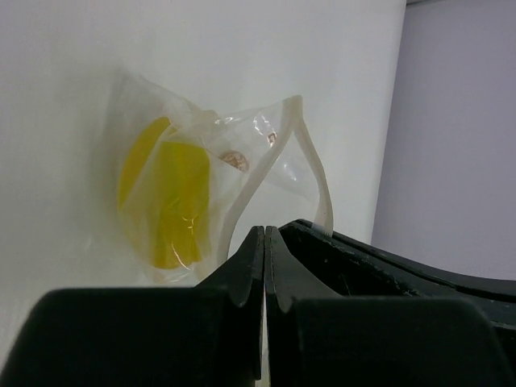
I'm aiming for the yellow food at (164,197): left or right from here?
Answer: Left
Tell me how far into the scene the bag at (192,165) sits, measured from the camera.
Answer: About 23 cm
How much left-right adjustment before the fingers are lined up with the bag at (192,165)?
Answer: 5 cm left
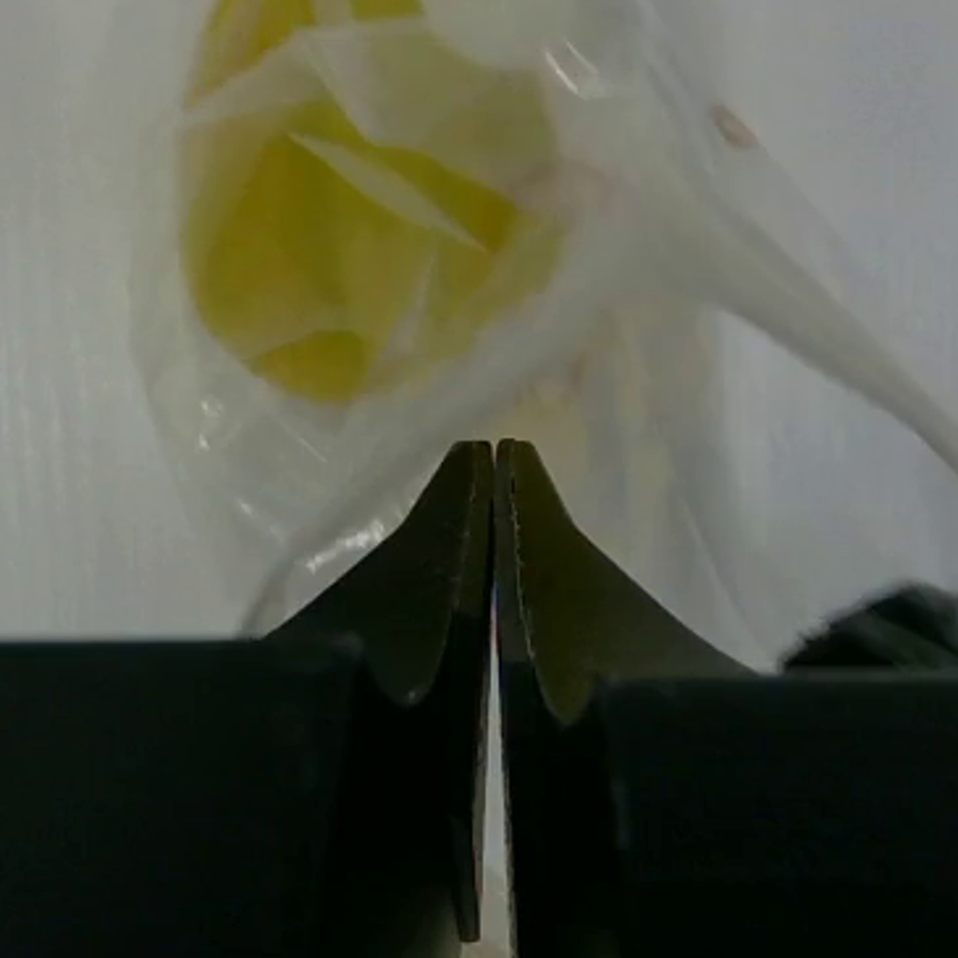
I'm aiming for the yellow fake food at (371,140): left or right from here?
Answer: Left
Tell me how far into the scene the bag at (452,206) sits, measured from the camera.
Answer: About 20 cm
